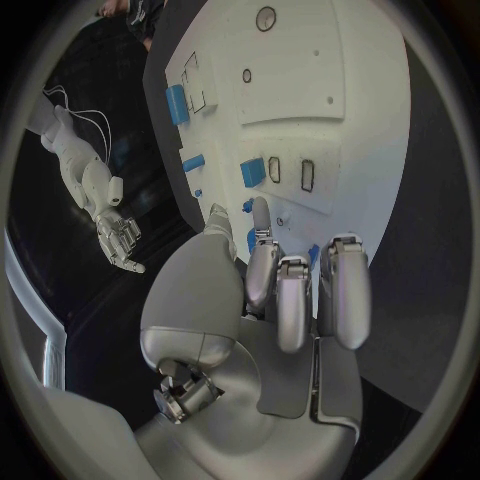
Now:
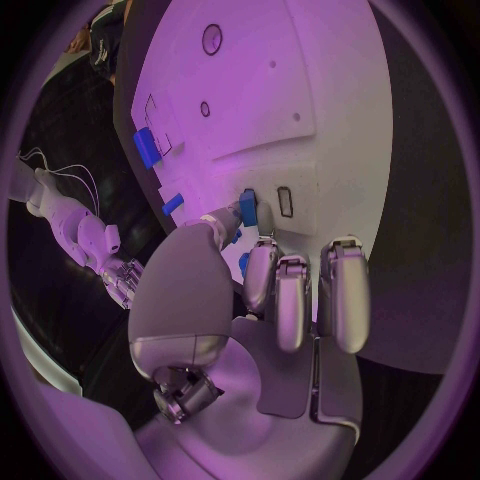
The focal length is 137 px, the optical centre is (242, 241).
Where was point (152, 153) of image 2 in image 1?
[180, 111]
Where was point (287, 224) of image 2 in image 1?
[305, 199]
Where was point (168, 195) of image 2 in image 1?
[189, 155]
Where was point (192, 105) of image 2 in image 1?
[235, 70]
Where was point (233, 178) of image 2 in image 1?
[261, 145]
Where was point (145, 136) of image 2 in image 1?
[177, 93]
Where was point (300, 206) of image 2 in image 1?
[321, 182]
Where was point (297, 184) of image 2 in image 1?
[321, 160]
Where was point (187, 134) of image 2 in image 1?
[223, 96]
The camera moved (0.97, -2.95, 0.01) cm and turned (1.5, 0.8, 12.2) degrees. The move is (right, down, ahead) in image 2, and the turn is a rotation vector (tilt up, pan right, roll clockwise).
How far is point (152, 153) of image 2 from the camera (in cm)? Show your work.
Match in image 1: (180, 111)
Lens distortion: too large to triangulate
Depth ≈ 18.0 cm
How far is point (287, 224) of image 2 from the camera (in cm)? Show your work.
Match in image 1: (305, 199)
Lens distortion: too large to triangulate
Depth ≈ 12.7 cm
